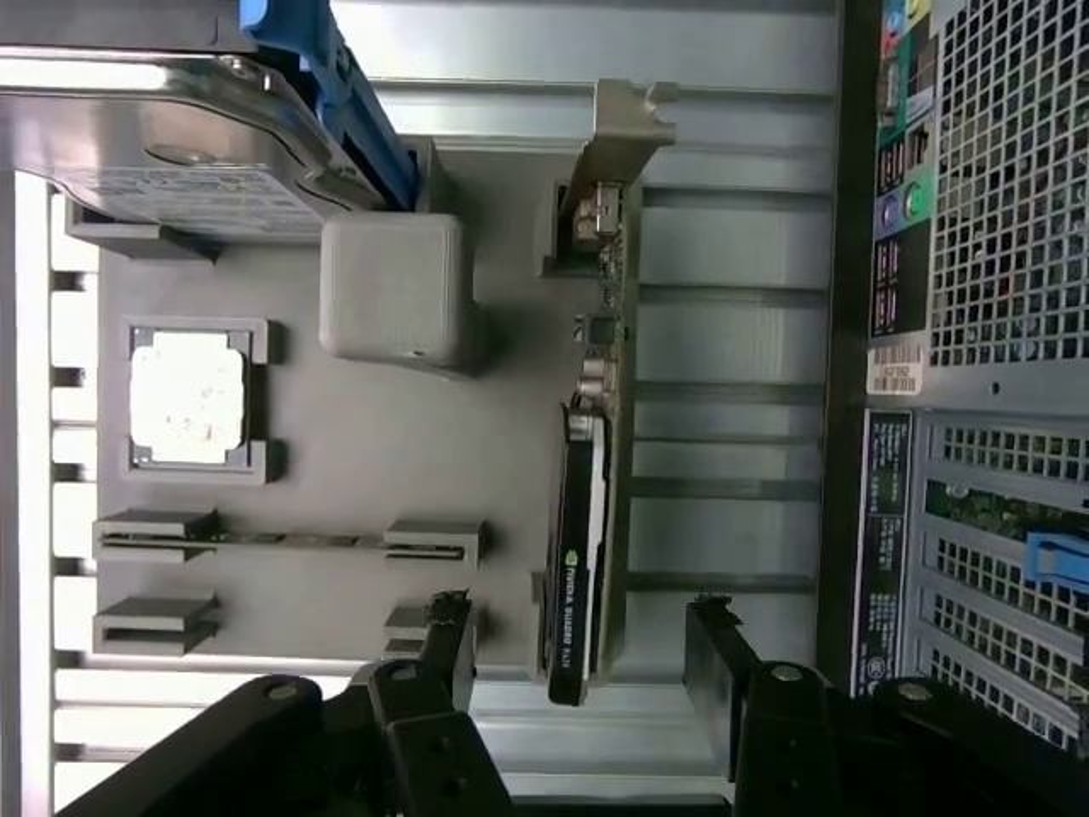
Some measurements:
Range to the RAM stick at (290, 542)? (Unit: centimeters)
Measured from the camera, the RAM stick at (290, 542) is 25.6cm away.
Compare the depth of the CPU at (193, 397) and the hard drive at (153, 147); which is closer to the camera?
From the camera's viewpoint, the closer of the CPU at (193, 397) and the hard drive at (153, 147) is the hard drive.
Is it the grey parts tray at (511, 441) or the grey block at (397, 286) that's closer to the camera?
In this photo, of the grey parts tray at (511, 441) and the grey block at (397, 286), the one closer to the camera is the grey block.
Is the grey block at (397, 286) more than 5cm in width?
Nope
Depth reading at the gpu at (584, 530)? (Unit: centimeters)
The distance between the lens and the gpu at (584, 530) is 19.9cm.
